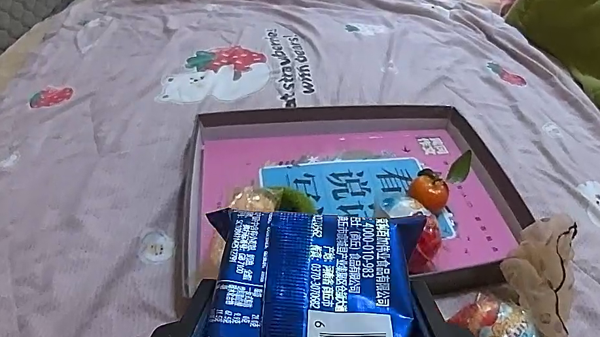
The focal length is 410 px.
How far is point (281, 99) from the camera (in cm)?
50.1
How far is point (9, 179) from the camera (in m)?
0.347
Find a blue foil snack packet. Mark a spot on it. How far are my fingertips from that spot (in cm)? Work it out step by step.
Where the fingertips would meet: at (316, 290), depth ≈ 13.1 cm
Blue foil snack packet: at (310, 319), depth ≈ 9.6 cm
Forward = object depth - fingertip depth = 9.6 - 13.1 = -3.5 cm
Right of the fingertips ≈ -0.1 cm
Down from the fingertips ≈ -0.2 cm
Total distance = √(forward² + right² + down²) = √((-3.5)² + (-0.1)² + (-0.2)²) = 3.5 cm
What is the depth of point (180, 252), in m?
0.312
